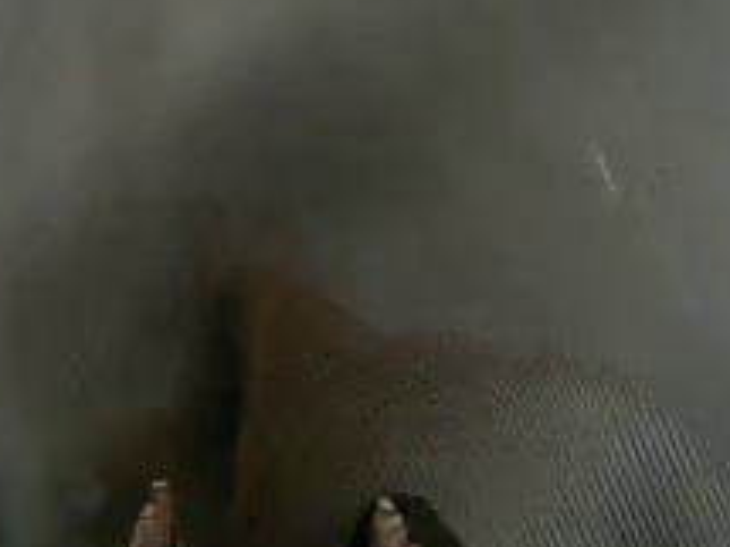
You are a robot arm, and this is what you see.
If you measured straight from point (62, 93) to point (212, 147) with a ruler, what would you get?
1.0 inches
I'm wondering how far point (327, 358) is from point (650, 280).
2.0 inches
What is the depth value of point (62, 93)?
6.9 inches
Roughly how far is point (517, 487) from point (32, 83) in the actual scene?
3.9 inches
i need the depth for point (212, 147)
6.9 inches
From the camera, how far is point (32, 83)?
6.9 inches
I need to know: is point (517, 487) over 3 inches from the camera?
Yes
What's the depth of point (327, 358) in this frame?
6.8 inches
